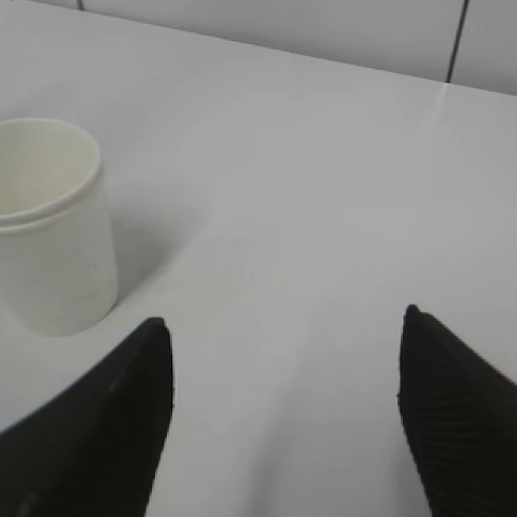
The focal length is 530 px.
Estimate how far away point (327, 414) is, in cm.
23.7
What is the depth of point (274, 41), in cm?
53.2
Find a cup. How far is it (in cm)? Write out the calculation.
Pixel: (25, 198)
Edges: (13, 120), (43, 334)
Apparent span = sqrt((43 - 13)**2 + (334 - 120)**2) = 216 px
Actual span ~ 10.3 cm
Distance from the camera = focal length * actual span / apparent span = 530 * 10.3 / 216 = 25.3 cm
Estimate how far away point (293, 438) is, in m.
0.229
